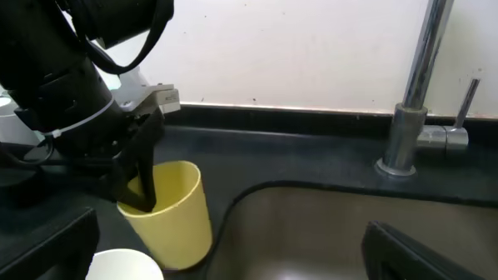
(1) To centre the faucet in a zoomed-in view, which direction should the image itself be dragged, left or right?
Solution: left
(2) If I crop the image to keep only what lies right of the gripper, will the yellow cup still be in the crop?
Solution: no
(3) Does the faucet miss out on being the less distant of it and the yellow cup from the lens?
Solution: yes
(4) If something is placed just left of the yellow cup in the picture, is it on the side of the yellow cup that faces the faucet?
Solution: no
(5) If you pan a magnifier upward starting at the photo's bottom edge, which of the faucet or the yellow cup does it pass over first?
Solution: the yellow cup
(6) Scanning the photo from top to bottom, do you reach the yellow cup after the faucet?
Solution: yes
